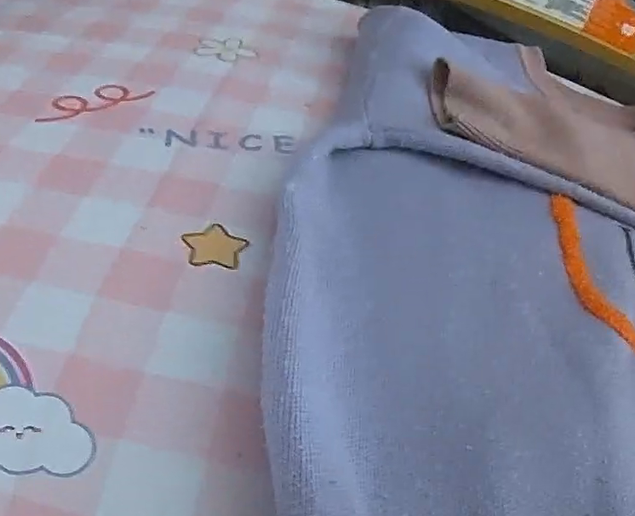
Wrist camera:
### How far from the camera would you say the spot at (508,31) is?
Roughly 21.2 in

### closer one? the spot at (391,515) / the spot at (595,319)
The spot at (391,515)

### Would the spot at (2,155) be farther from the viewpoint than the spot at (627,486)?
Yes

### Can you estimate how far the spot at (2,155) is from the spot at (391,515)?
Roughly 9.0 in

